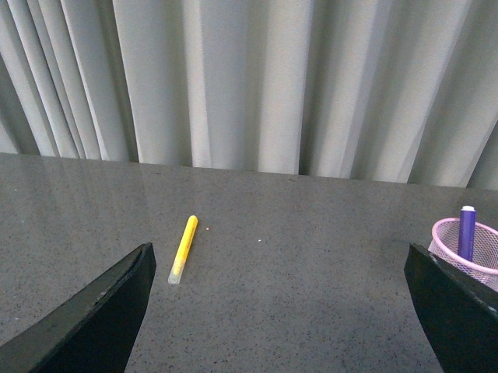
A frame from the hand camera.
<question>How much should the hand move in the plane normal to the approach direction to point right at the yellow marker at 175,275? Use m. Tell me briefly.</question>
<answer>Move 0.105 m left and 0.230 m down.</answer>
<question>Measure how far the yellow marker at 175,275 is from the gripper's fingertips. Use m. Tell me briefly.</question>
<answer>It's 0.334 m.</answer>
